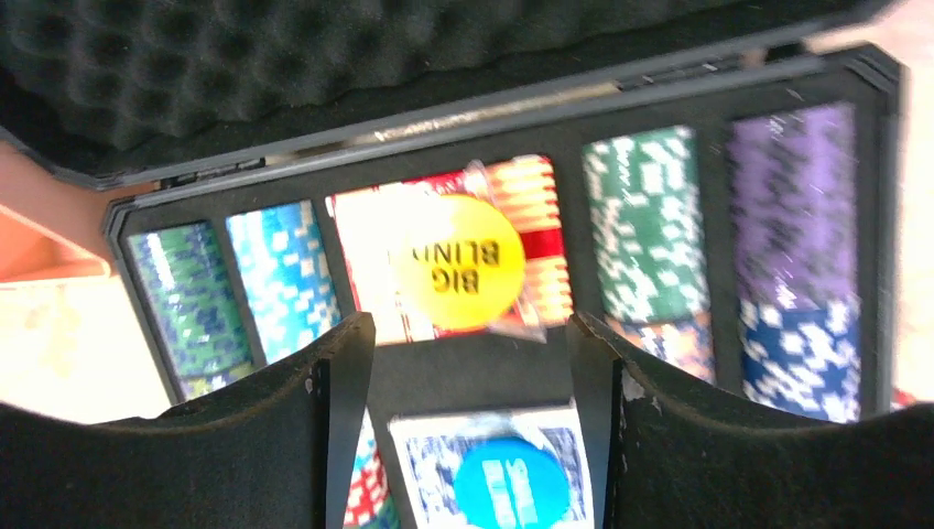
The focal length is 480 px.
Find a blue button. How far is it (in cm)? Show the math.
Location: (510, 479)
Endpoints: (454, 483), (568, 483)
Apparent size = 568 - 454 = 114 px
True size ≈ 4.8 cm
Depth = focal length · true size / apparent size = 480 · 4.8 / 114 = 20.2 cm
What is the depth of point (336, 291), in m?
0.21
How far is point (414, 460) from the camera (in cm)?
22.4
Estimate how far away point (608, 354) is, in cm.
10.5
